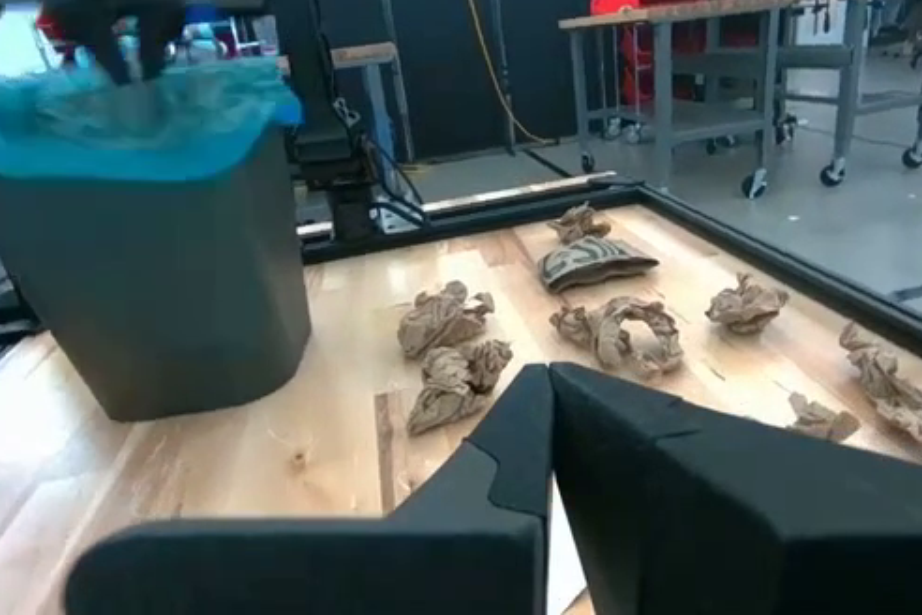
I need to move sideways to line up with the dark grey bin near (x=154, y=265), and the move is 21 cm to the left.
